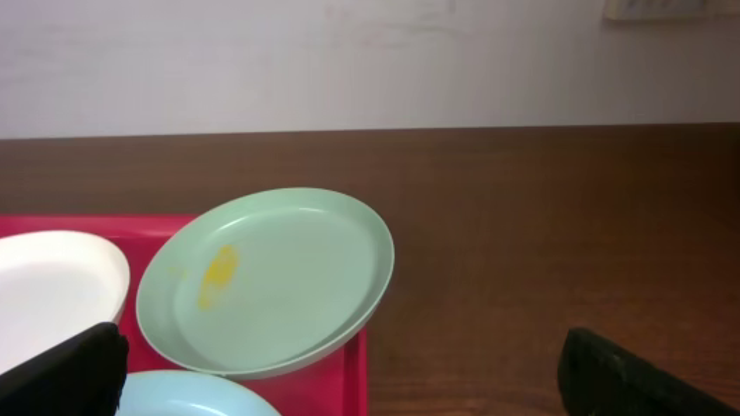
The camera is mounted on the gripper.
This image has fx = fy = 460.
(1) Please find the distance between the green plate @ (264, 281) and the gripper's fingertips. Answer in millimetres.
Solution: 264 mm
(2) Robot, how far are your fingertips from the blue plate @ (180, 402)? Answer in millimetres.
Solution: 208 mm
